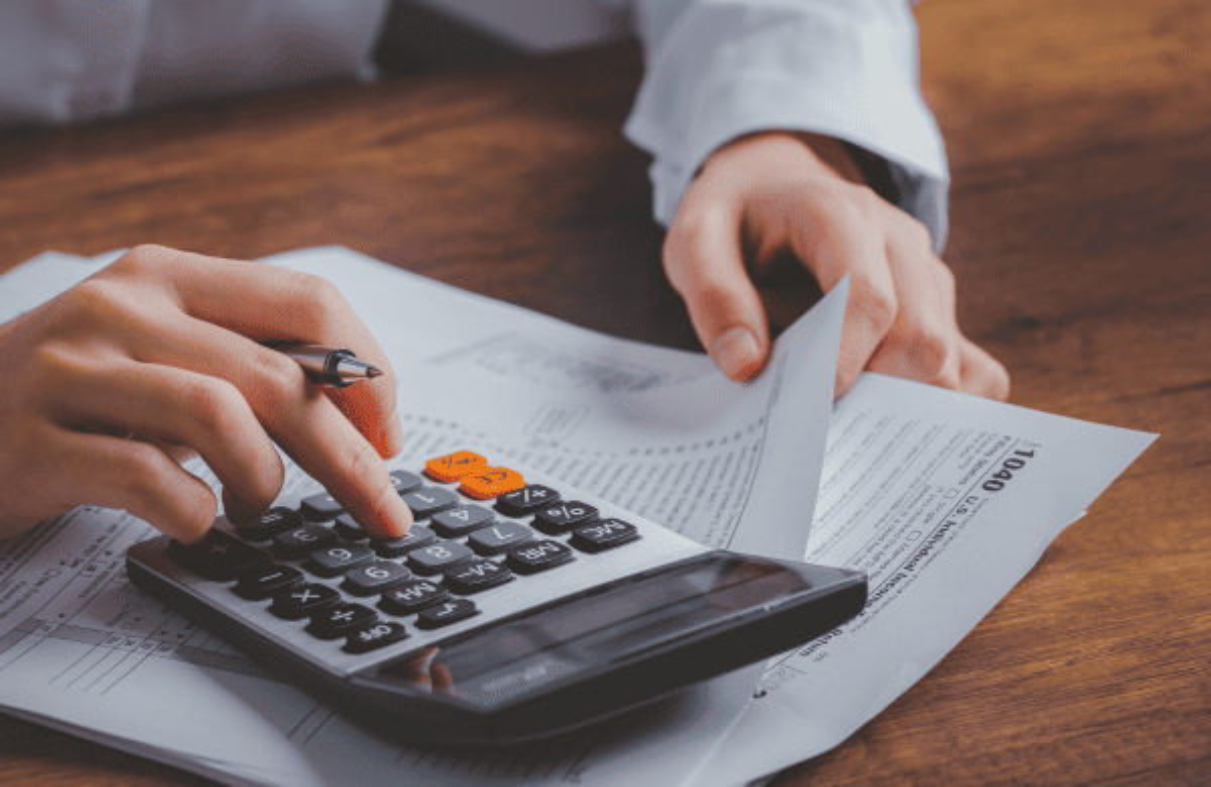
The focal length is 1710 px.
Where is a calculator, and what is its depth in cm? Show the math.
Pixel: (491, 602)
Endpoints: (128, 572), (854, 614)
Apparent span = sqrt((854 - 128)^2 + (614 - 572)^2) = 727 px
Physical span: about 21.6 cm
Depth = focal length * physical span / apparent span = 1710 * 21.6 / 727 = 50.8 cm
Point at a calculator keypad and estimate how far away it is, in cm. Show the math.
Pixel: (408, 566)
Endpoints: (178, 561), (630, 525)
Apparent span = sqrt((630 - 178)^2 + (561 - 525)^2) = 453 px
Physical span: about 14.4 cm
Depth = focal length * physical span / apparent span = 1710 * 14.4 / 453 = 54.4 cm
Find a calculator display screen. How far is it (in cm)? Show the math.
Pixel: (610, 624)
Endpoints: (396, 672), (800, 576)
Apparent span = sqrt((800 - 396)^2 + (672 - 576)^2) = 415 px
Physical span: about 11.9 cm
Depth = focal length * physical span / apparent span = 1710 * 11.9 / 415 = 49.0 cm
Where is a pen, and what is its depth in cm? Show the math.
Pixel: (327, 364)
Endpoints: (267, 346), (378, 376)
Apparent span = sqrt((378 - 267)^2 + (376 - 346)^2) = 115 px
Physical span: about 3.7 cm
Depth = focal length * physical span / apparent span = 1710 * 3.7 / 115 = 55.0 cm
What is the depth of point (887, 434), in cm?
62.2
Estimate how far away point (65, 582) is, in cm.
56.4
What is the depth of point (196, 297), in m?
0.58
